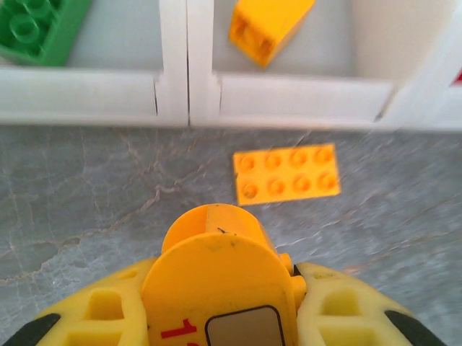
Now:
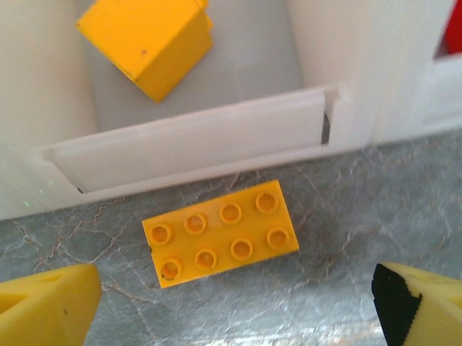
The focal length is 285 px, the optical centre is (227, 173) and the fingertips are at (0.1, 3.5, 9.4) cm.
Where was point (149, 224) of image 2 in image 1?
[239, 156]
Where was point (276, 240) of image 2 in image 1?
[326, 184]
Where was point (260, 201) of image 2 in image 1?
[320, 155]
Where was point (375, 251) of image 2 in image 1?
[383, 209]
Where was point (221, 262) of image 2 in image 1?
[286, 192]
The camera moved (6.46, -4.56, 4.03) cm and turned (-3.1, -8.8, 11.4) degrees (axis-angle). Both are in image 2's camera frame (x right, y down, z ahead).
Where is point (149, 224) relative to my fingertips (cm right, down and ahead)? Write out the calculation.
Same point in image 1: (239, 156)
Lens distortion: small
Without the rotation = (239, 156) rotated by (3.1, 8.8, -11.4) degrees = (278, 134)
Parallax in x = 278 - 149 = 129 px
Pixels from centre = 278 - 227 = 51 px
Depth = (focal length * move right - pixels from centre * move ahead) / parallax = (285 * 6.46 - 51 * 4.03) / 129 = (1841.1 - 205.53) / 129 = 1635.57 / 129 = 12.7 cm
Right of the camera = (x - centre x) * depth / focal length = (149 - 227) * 12.7 / 285 = -3.5 cm
Down from the camera = (y - centre y) * depth / focal length = (224 - 173) * 12.7 / 285 = 2.3 cm
From the fingertips = (right, down, depth) - fingertips = (-3.5, 2.3, 12.7) - (0.1, 3.5, 9.4) = (-3.6, -1.2, 3.3) cm
Between the fingers? no
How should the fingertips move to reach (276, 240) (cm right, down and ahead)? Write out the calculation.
Same point in image 1: (326, 184)
Lens distortion: small
Without the rotation = (326, 184) rotated by (3.1, 8.8, -11.4) degrees = (377, 143)
Parallax in x = 377 - 276 = 101 px
Pixels from centre = 377 - 227 = 150 px
Depth = (focal length * move right - pixels from centre * move ahead) / parallax = (285 * 6.46 - 150 * 4.03) / 101 = (1841.1 - 604.5) / 101 = 1236.6 / 101 = 12.2 cm
Right of the camera = (x - centre x) * depth / focal length = (276 - 227) * 12.2 / 285 = 2.1 cm
Down from the camera = (y - centre y) * depth / focal length = (240 - 173) * 12.2 / 285 = 2.9 cm
From the fingertips = (right, down, depth) - fingertips = (2.1, 2.9, 12.2) - (0.1, 3.5, 9.4) = (2.0, -0.6, 2.8) cm
Between the fingers? no
